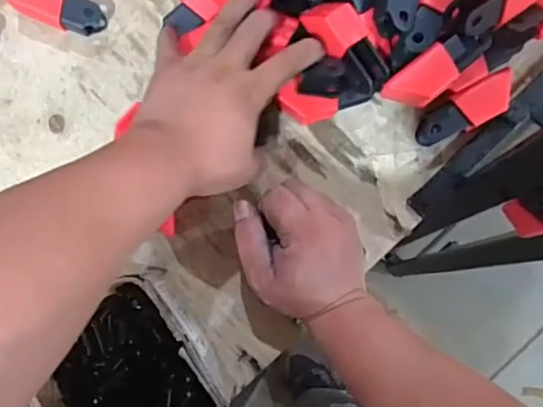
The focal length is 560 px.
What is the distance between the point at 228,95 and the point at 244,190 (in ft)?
0.366

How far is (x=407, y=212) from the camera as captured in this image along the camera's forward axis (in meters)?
0.526

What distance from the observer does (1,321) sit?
0.772 feet

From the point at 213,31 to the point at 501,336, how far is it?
3.746 feet

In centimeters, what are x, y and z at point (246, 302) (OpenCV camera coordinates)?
(-2.5, 9.2, 51.4)

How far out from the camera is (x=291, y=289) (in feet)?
1.433

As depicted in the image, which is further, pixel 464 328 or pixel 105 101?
pixel 464 328

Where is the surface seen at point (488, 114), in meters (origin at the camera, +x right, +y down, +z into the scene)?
(0.179, -0.073, 0.516)

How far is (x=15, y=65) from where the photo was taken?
1.714 ft

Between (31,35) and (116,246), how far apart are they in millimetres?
315

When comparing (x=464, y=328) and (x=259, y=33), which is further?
(x=464, y=328)

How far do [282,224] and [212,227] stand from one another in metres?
0.104

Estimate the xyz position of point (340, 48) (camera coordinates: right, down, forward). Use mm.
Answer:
(52, -124, 479)

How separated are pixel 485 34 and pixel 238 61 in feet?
0.667

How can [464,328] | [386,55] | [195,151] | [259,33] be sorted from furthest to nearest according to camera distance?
[464,328] → [386,55] → [259,33] → [195,151]

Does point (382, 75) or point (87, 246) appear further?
point (382, 75)

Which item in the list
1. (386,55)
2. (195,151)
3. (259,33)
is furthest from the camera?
(386,55)

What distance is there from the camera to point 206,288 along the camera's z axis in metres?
0.512

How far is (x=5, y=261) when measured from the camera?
0.251 m

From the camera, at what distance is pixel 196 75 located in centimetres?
42.9

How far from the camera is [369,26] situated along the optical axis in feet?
1.634

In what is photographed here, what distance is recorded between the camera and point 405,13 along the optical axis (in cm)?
48.4

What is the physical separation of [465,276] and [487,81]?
905mm
